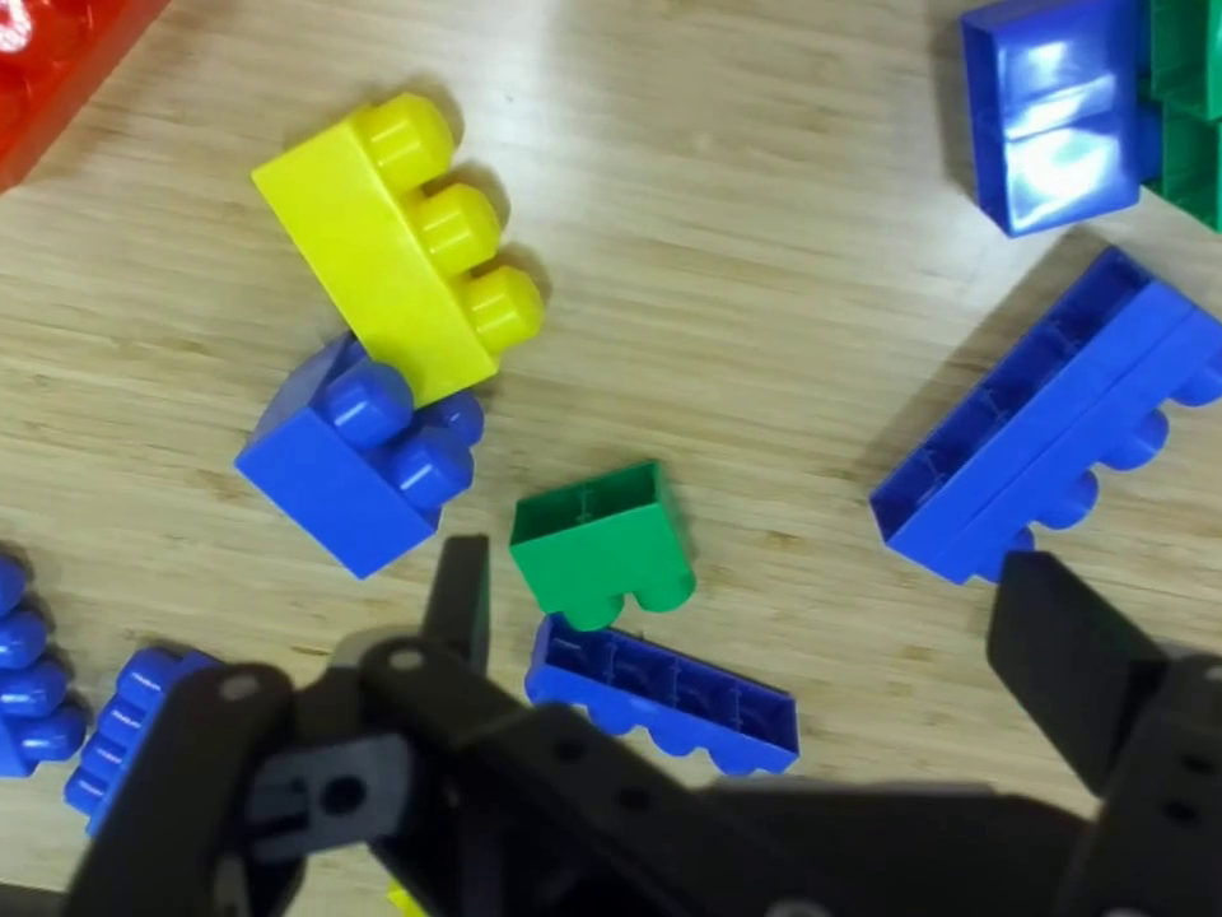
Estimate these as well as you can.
Operator: What is the length of the yellow building block near (391, 240) at its widest or tallest, whichever is longer (mm)?
Robot: around 92 mm
Operator: closer to camera: the yellow building block near (391, 240) or the green brick near (600, 533)?
Robot: the yellow building block
Operator: Would a ruler show the green brick near (600, 533) as wider than 140 mm? Yes or no?
Robot: no
Operator: Could you work out the distance between the yellow building block near (391, 240) and the green brick near (600, 533) (mm)?
Robot: around 131 mm
Operator: teleop here, will the yellow building block near (391, 240) fit between the pads at 40 mm open? Yes or no?
Robot: no
